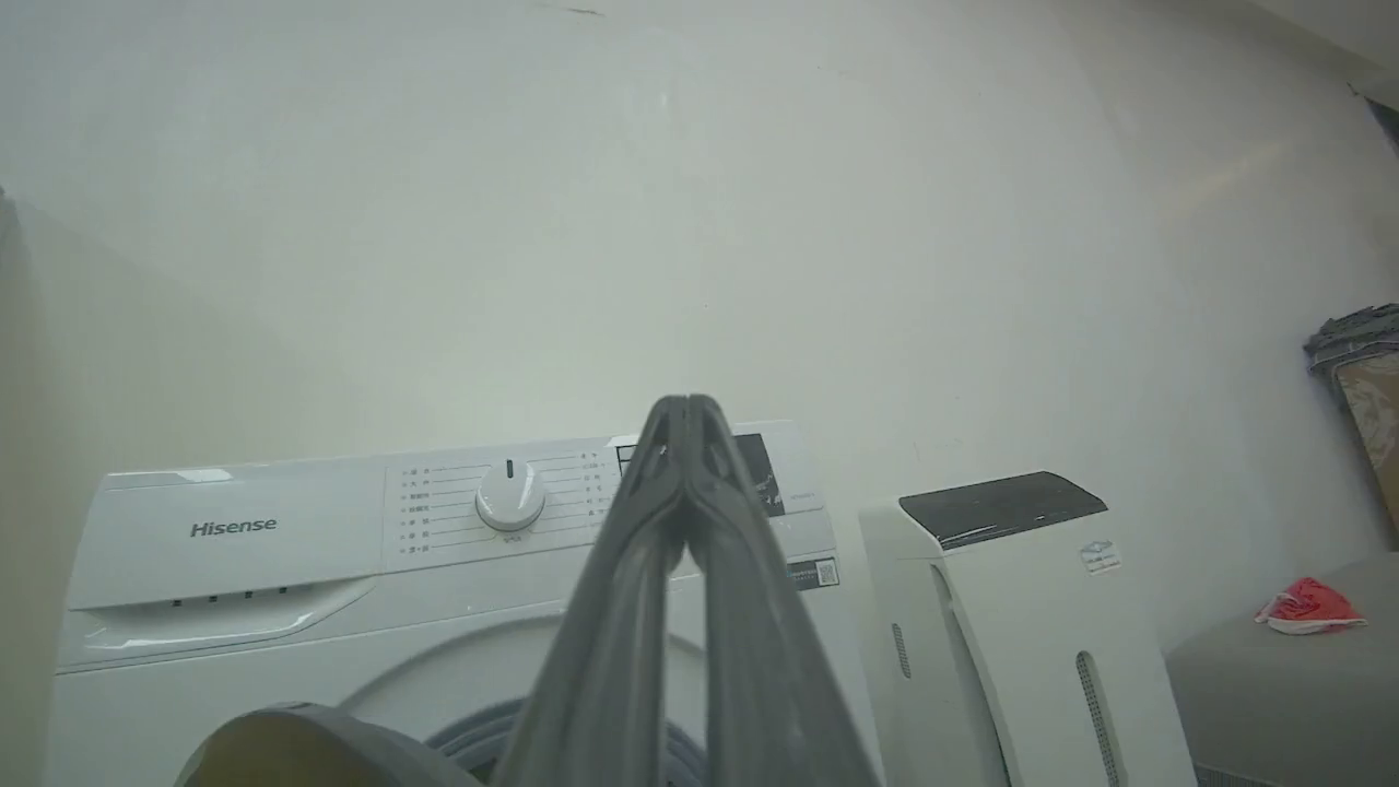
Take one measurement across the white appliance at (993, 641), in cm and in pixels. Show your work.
Actual span ≈ 38.6 cm
Edges: (892, 652), (1146, 625)
Span in the image = √((1146 - 892)² + (652 - 625)²) = 255 px
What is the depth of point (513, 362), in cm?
97.5
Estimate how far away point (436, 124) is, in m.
1.054
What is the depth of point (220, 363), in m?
0.851
